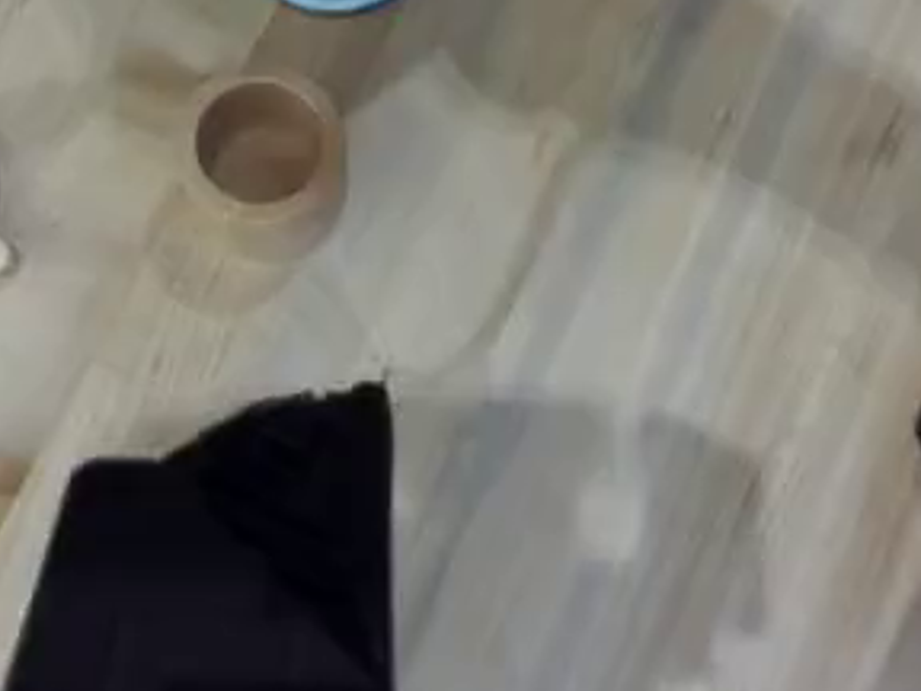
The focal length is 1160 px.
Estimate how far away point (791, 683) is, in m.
0.43
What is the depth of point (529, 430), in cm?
44.3
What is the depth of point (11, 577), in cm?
42.5
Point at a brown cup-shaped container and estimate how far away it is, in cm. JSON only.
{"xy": [263, 174], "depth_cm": 43.0}
